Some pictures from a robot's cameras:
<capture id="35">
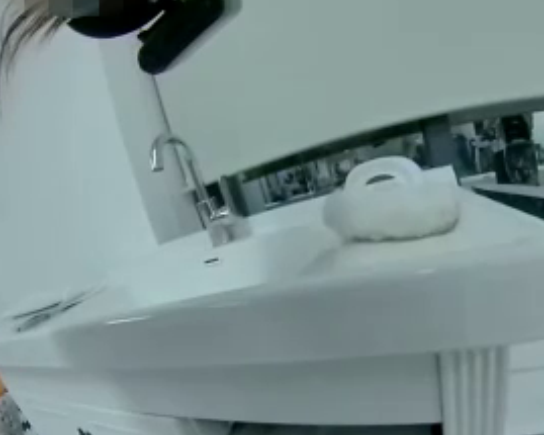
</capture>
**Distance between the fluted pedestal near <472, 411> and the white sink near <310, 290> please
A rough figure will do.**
15 centimetres.

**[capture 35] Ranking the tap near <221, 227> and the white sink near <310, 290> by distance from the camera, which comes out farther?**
The tap.

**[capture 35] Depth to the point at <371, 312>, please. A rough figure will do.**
14 centimetres.

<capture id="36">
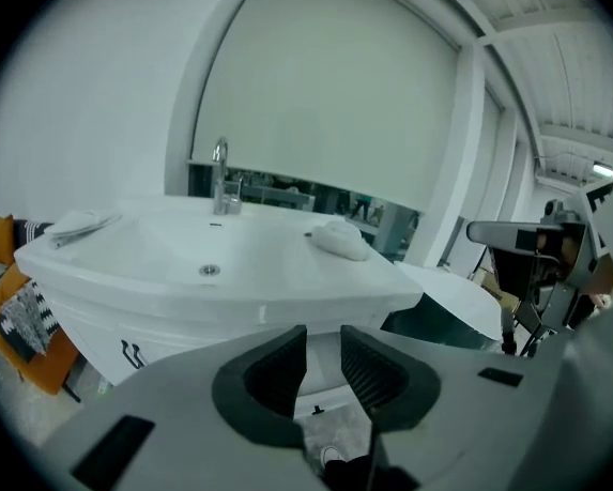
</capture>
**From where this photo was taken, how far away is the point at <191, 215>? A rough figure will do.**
51 centimetres.

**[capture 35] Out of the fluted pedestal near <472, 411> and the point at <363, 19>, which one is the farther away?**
The point at <363, 19>.

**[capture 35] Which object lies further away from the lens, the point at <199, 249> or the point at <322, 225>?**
The point at <199, 249>.

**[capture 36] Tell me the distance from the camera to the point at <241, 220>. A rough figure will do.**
56 centimetres.

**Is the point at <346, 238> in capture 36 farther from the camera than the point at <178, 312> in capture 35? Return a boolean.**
True

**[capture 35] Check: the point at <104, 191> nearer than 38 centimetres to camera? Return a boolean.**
False

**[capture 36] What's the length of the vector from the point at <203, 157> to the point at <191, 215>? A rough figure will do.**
34 centimetres.

